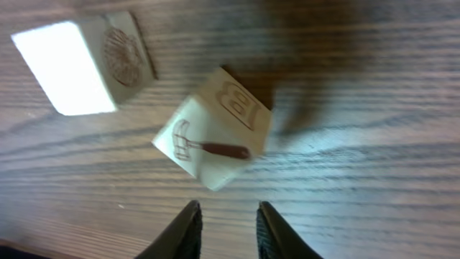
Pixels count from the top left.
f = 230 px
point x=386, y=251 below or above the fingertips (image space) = Below.
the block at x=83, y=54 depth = 7 cm.
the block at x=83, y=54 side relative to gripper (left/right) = Left.
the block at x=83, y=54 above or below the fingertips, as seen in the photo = Above.
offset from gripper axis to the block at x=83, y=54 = Left by 5 cm and up by 6 cm.
